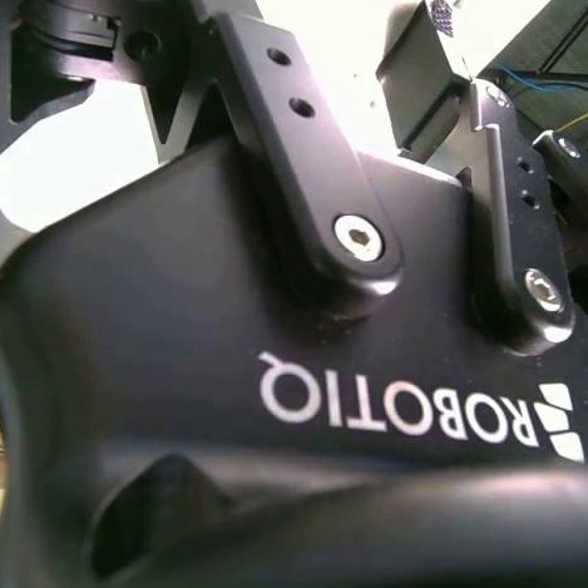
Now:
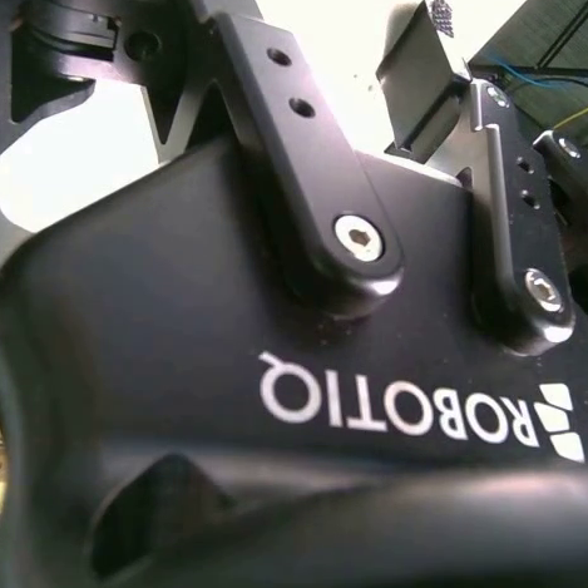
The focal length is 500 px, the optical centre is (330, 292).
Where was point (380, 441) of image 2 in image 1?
on the gripper
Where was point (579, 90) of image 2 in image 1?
[581, 95]
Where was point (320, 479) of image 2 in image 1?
moved
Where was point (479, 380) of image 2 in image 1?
on the gripper
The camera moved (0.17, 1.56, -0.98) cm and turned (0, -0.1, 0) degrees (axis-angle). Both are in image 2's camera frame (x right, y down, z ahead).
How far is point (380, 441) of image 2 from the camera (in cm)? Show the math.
Same point in image 1: it moves with the camera, so can't triangulate
Depth ~ 6.7 cm
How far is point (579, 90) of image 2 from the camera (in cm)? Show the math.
Same point in image 1: (581, 95)
Lens distortion: small
Without the rotation = (581, 95) rotated by (0, 0.1, 0) degrees = (582, 95)
Shift in y = 95 - 90 = 5 px, too small to triangulate
Depth ~ 128.0 cm
